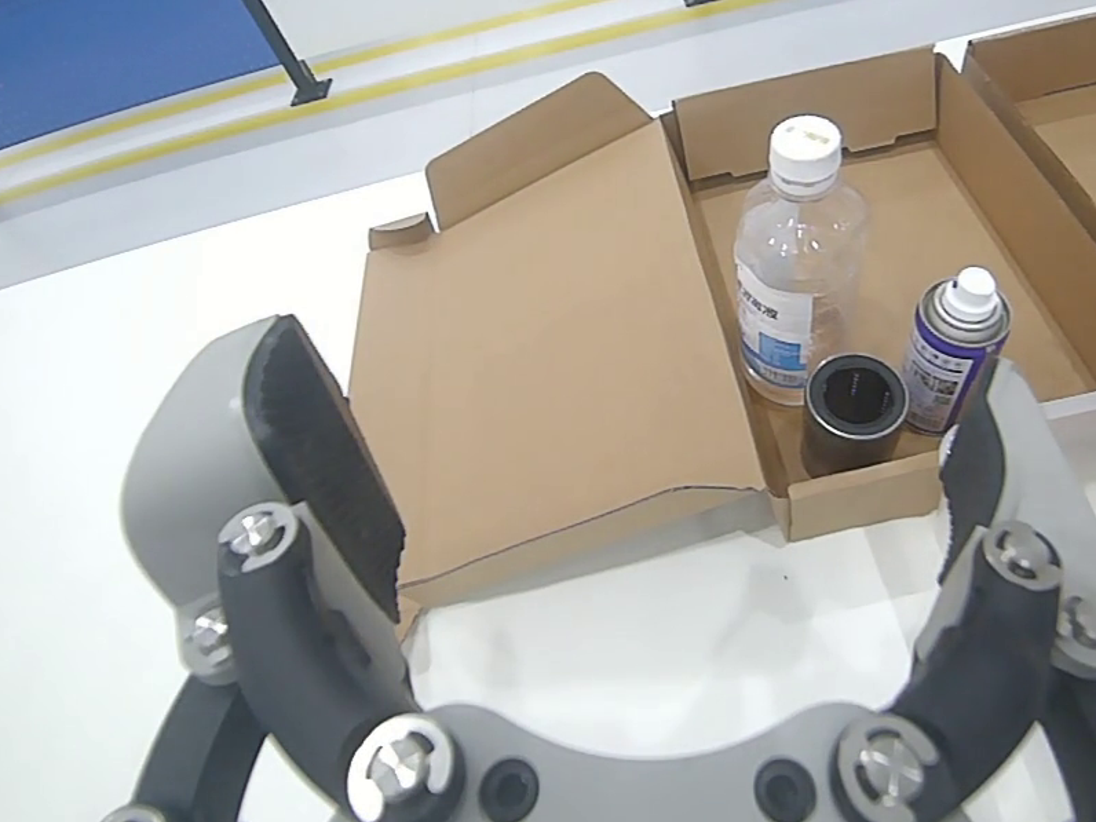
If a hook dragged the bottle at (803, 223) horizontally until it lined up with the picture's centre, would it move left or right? left
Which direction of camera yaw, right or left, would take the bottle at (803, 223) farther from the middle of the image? left
